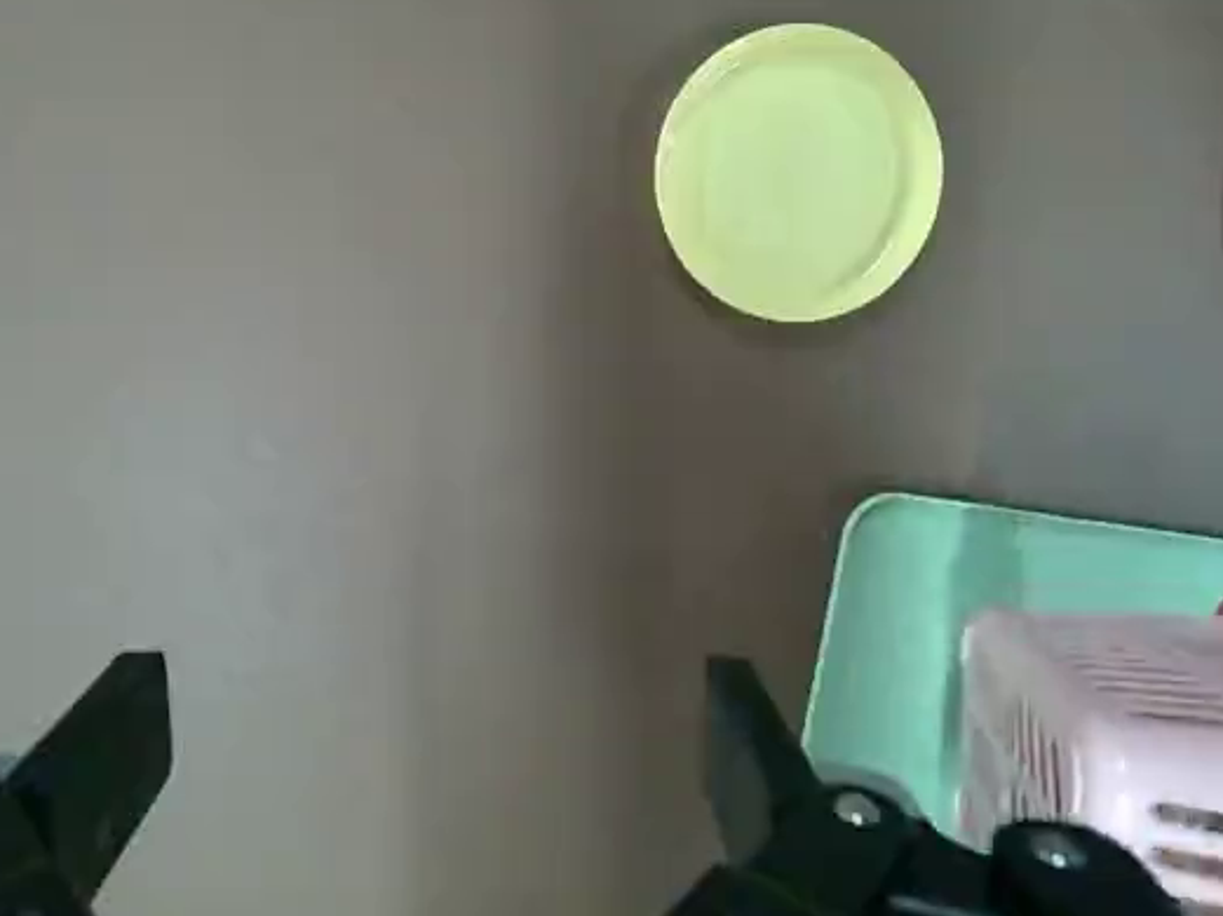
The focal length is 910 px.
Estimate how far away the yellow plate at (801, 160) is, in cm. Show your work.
Physical size ≈ 18.4 cm
Edge pixels: (799, 27), (799, 320)
Apparent size = 320 − 27 = 293 px
Depth = focal length × physical size ÷ apparent size = 910 × 18.4 ÷ 293 = 57.1 cm
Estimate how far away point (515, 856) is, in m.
0.621
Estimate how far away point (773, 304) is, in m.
0.587
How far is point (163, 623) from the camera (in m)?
0.595
